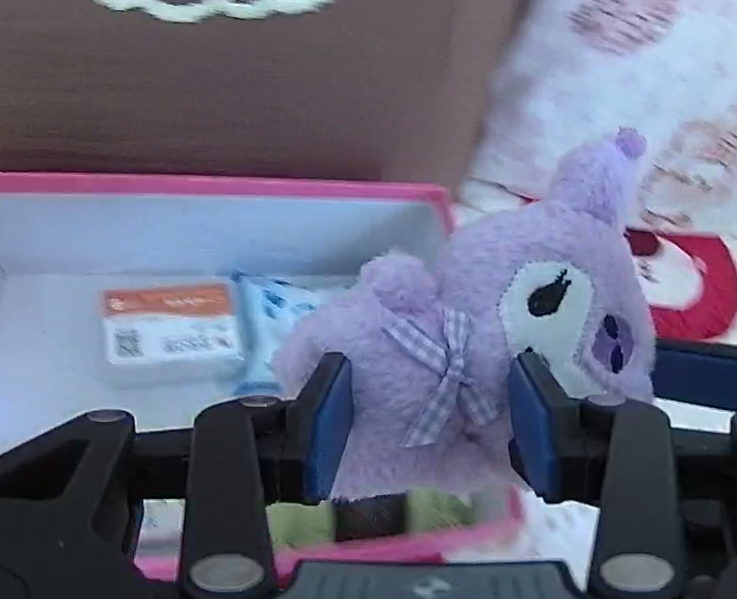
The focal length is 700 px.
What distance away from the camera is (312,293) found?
0.46 m

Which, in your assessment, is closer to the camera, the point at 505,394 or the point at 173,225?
the point at 505,394

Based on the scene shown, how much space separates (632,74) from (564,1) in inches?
3.00

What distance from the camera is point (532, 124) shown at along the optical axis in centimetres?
49.9

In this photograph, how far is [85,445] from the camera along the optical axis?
3.62 inches

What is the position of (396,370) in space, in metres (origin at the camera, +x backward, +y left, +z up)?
(-0.151, -0.006, -0.015)

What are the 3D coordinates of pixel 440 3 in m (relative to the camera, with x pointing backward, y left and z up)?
(-0.376, -0.040, 0.170)

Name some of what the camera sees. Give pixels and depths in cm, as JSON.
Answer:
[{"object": "flat white packet", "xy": [173, 332], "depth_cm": 40.9}, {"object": "small purple plush", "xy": [468, 323], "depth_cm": 15.9}, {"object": "blue-and-white printed packet", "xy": [271, 309], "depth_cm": 44.3}]

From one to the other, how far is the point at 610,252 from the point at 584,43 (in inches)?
12.88

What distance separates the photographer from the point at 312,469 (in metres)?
0.10

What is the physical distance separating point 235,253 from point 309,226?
0.177 ft

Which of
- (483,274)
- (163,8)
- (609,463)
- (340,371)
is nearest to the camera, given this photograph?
(609,463)

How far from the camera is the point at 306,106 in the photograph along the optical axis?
401mm

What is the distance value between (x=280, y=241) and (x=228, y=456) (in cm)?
35.7

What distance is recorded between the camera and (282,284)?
1.517ft

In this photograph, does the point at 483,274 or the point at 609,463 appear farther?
the point at 483,274

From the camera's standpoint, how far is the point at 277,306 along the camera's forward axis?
0.45 meters

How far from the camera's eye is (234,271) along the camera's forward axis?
462 mm
